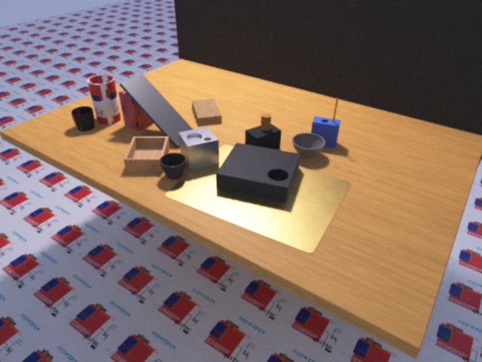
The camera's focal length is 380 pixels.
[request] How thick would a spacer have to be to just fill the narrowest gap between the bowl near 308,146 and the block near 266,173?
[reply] About 3cm
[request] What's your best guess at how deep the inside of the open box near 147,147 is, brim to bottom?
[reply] About 3cm
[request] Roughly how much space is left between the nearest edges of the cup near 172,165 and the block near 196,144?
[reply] About 1cm
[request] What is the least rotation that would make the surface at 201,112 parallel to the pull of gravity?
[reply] About 89 degrees
